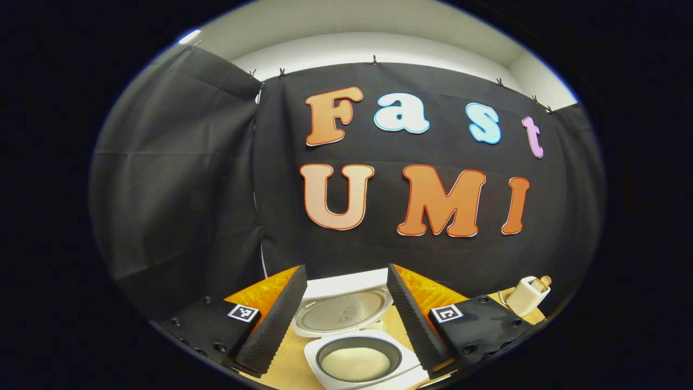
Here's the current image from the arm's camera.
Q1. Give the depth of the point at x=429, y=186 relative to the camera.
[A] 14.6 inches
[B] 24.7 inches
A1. [B] 24.7 inches

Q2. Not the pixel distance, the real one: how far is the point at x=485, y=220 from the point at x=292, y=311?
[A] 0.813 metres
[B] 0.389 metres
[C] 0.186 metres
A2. [A] 0.813 metres

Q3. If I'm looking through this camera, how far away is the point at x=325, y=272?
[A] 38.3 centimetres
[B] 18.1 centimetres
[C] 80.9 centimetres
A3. [C] 80.9 centimetres

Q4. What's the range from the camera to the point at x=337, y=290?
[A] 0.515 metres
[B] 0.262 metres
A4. [B] 0.262 metres

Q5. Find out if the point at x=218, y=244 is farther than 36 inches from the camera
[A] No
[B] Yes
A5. [A] No

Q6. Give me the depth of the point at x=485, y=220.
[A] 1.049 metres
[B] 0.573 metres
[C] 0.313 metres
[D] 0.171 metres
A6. [B] 0.573 metres

